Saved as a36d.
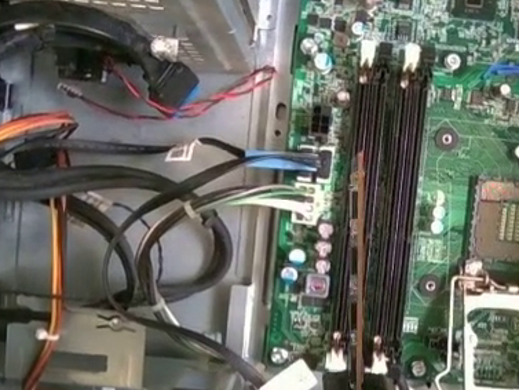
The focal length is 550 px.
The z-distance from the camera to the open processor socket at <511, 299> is 258 millimeters.
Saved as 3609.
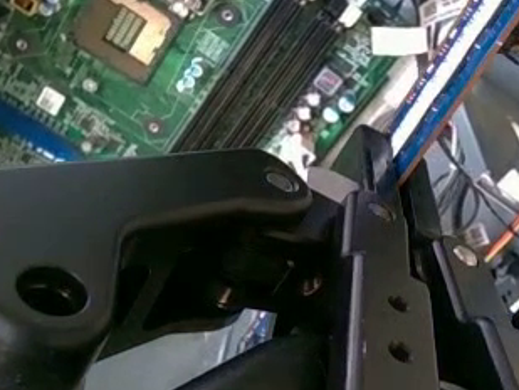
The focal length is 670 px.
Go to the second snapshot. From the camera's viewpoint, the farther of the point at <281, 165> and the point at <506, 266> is the point at <506, 266>.
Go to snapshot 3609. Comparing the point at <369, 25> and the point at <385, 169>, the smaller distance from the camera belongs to the point at <385, 169>.
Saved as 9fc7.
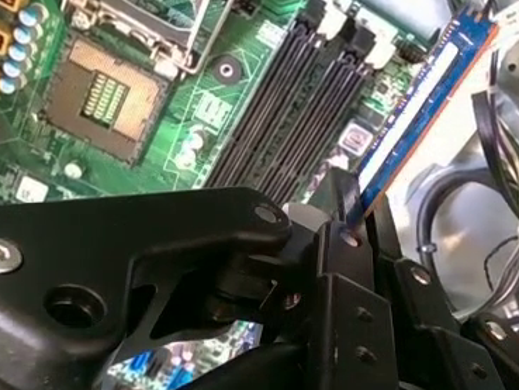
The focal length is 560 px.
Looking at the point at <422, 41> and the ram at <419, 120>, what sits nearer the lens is the ram at <419, 120>.
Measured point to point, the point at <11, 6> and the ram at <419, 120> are 163 millimeters apart.
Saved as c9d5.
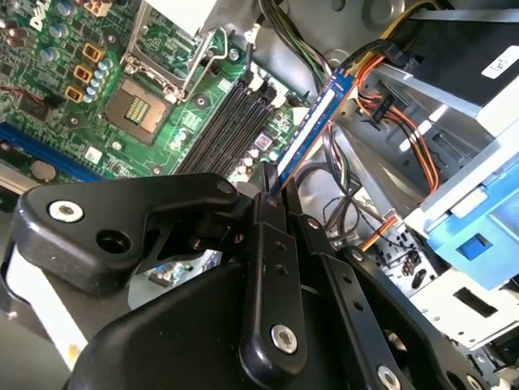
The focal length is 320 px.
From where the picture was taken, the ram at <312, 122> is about 136 millimeters away.
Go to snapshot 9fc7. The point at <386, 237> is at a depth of 134 millimeters.
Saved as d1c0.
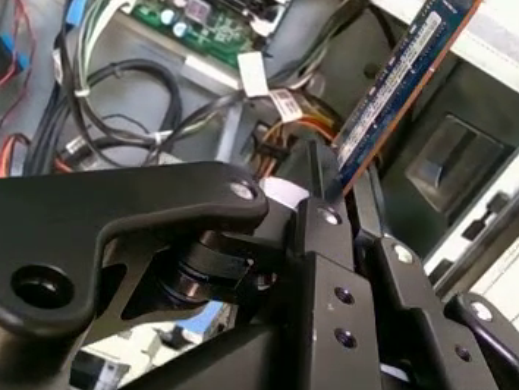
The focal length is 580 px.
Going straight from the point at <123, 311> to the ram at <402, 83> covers 81 millimeters.
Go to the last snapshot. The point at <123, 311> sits 100 millimeters from the camera.
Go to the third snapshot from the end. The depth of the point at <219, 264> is 102 millimeters.
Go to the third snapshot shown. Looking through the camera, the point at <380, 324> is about 90 millimeters away.
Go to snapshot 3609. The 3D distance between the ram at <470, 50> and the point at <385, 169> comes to 30 millimeters.
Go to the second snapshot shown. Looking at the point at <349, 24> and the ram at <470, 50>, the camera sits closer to the ram at <470, 50>.
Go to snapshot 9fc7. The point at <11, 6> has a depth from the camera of 218 millimeters.
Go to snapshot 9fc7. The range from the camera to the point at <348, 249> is 118 millimeters.
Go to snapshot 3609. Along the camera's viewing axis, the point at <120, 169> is 97 millimeters out.
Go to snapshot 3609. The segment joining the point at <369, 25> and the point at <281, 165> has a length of 225 millimeters.
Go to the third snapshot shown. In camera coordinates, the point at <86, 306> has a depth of 75 millimeters.
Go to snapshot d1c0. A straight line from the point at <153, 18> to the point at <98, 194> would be 277 millimeters long.
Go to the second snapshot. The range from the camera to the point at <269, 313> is 117 millimeters.
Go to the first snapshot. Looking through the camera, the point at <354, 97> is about 268 millimeters away.
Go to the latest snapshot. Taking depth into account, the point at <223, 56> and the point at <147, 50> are 49 millimeters apart.
